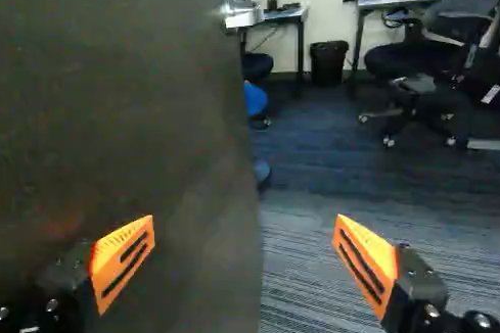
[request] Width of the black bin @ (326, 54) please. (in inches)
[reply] ~12 in
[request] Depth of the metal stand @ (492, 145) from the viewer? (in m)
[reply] ~1.42 m
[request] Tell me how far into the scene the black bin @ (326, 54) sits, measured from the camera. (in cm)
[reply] ~245 cm
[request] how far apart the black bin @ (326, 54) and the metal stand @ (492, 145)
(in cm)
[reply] ~156 cm
